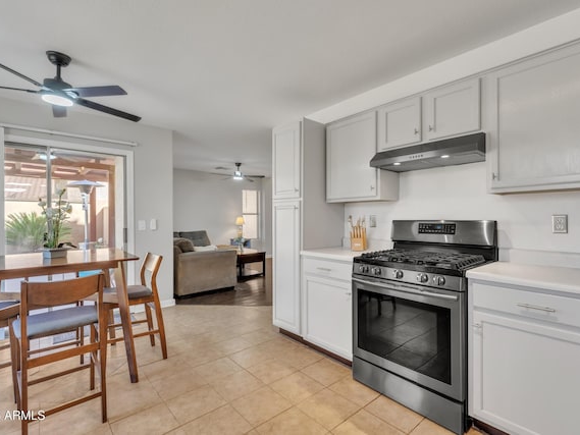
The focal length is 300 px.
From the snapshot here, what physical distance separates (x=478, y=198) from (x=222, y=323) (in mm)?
2899

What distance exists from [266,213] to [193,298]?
15.2ft

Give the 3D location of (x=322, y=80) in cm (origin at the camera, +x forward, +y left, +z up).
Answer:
(270, -30, 124)

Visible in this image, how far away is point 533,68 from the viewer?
68.3 inches

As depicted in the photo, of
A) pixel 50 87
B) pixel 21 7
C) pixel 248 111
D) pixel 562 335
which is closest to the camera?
pixel 562 335

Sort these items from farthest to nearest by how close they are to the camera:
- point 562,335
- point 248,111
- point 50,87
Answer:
point 248,111, point 50,87, point 562,335

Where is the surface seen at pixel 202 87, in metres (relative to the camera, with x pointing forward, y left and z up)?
(2.87, 0.83, 1.25)

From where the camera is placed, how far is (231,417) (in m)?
1.85

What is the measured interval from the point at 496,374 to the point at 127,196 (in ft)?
13.5

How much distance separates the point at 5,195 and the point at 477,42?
452 cm

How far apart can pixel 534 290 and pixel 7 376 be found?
11.8 ft

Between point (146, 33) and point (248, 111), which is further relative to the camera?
point (248, 111)

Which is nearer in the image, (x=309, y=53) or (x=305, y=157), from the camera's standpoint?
(x=309, y=53)

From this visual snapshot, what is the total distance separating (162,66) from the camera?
2490 mm

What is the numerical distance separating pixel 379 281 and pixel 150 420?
1681mm

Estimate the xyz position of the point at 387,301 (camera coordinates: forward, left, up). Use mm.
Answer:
(2027, -675, -575)

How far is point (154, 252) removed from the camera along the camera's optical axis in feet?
13.5

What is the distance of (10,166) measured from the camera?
3.23m

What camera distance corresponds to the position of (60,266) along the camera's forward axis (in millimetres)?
1988

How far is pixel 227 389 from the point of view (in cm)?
214

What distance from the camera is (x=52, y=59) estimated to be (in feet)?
7.53

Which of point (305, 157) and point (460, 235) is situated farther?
point (305, 157)

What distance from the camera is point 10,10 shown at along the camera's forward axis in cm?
183
